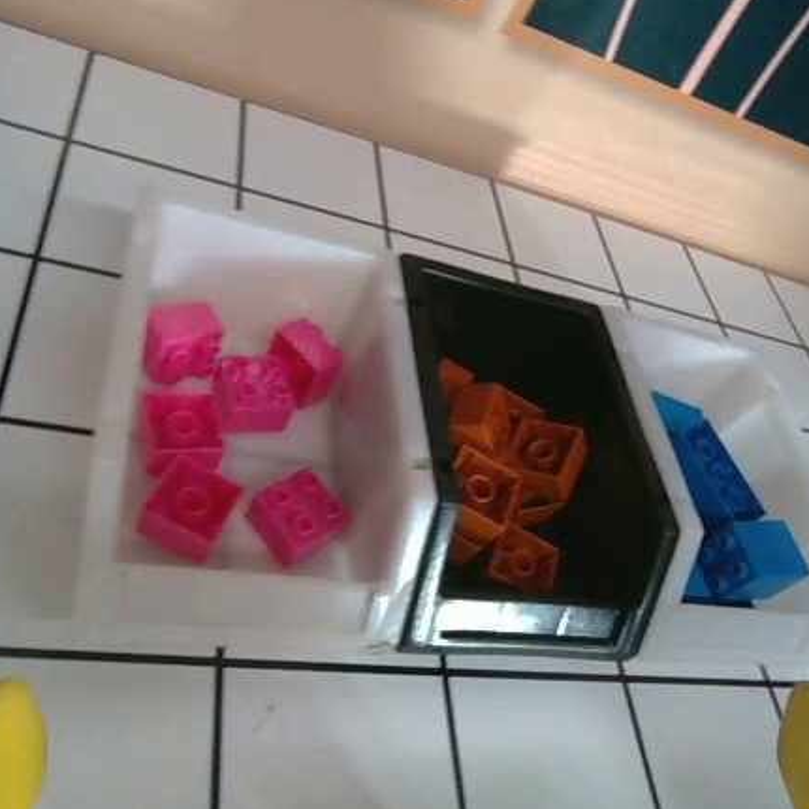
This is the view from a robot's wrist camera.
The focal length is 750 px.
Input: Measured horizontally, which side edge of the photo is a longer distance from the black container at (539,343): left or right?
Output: Left.
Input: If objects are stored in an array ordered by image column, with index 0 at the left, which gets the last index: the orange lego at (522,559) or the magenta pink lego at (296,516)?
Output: The orange lego.
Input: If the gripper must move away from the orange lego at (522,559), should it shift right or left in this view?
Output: Left.
